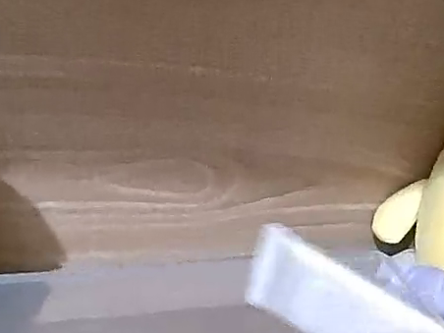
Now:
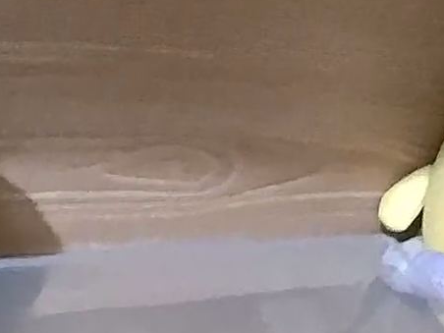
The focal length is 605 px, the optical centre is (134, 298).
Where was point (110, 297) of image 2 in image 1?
[117, 310]
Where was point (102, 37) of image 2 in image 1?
[111, 53]
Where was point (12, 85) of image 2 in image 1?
[21, 98]
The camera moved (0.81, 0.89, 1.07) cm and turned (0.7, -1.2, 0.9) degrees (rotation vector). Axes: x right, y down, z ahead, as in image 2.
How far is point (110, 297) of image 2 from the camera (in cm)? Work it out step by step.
Same point in image 1: (117, 310)
Lens distortion: small
Corrected for the turn = (117, 310) rotated by (-0.7, 1.2, -0.9) degrees = (130, 318)
Parallax in y = 318 - 297 = 21 px
Pixels from centre = 318 - 298 = 20 px
Depth = (focal length × move down - pixels from centre × move ahead) / parallax = (605 × 0.89 - 20 × 1.07) / 21 = (538.45 - 21.4) / 21 = 517.05 / 21 = 24.6 cm
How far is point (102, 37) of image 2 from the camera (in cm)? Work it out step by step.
Same point in image 1: (111, 53)
Lens distortion: too large to triangulate
Estimated depth ≈ 28.8 cm
